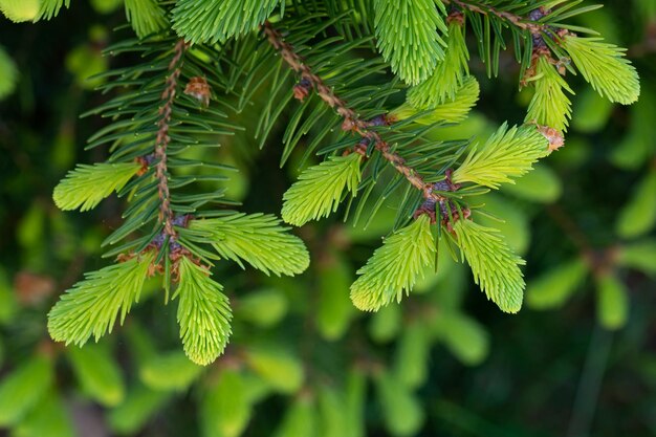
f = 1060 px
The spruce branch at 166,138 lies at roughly 33.3 cm from the camera.
